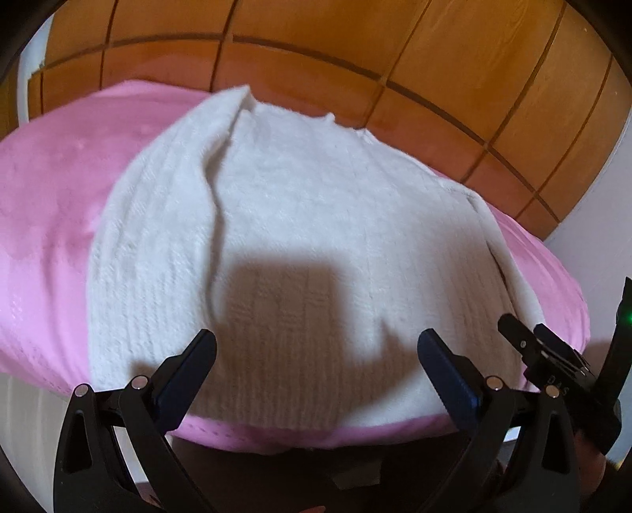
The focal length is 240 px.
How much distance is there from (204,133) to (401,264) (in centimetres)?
23.1

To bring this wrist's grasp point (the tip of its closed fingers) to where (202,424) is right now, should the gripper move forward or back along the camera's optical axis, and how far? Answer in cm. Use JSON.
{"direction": "back", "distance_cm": 2.8}

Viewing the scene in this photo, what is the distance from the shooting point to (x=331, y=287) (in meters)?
0.171

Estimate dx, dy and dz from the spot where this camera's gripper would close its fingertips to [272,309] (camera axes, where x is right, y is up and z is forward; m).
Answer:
(-0.026, 0.006, 0.016)

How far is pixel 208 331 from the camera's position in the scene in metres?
0.096

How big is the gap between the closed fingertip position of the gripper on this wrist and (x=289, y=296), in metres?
0.033

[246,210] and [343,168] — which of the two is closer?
[246,210]

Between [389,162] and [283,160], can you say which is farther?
[389,162]

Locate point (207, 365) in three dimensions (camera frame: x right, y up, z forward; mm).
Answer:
(-47, -44, 91)

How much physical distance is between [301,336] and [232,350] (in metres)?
0.043

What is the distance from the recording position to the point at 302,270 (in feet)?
0.562

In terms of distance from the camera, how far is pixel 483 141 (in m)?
0.513

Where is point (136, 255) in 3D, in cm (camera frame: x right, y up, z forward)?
(-11.1, 0.5, 12.1)

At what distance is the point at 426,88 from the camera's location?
0.429 metres

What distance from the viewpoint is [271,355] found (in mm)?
130

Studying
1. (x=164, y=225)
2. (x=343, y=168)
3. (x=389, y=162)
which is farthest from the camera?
(x=389, y=162)

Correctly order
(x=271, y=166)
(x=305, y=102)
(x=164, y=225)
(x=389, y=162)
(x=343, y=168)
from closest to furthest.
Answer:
(x=164, y=225)
(x=271, y=166)
(x=343, y=168)
(x=389, y=162)
(x=305, y=102)

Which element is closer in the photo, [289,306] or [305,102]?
[289,306]

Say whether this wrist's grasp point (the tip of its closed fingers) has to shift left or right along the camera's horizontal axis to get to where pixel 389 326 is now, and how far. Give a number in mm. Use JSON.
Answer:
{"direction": "right", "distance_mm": 54}

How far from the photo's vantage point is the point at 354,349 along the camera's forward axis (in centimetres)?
14.7

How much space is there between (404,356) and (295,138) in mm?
278

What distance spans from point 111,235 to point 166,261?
0.171 feet

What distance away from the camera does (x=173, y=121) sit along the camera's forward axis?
11.04 inches

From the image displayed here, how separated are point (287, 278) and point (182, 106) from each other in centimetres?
40.7

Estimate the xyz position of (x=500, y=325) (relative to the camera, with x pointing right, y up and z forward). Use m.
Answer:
(0.145, -0.049, 0.144)

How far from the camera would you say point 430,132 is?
1.718ft

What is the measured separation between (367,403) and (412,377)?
40 mm
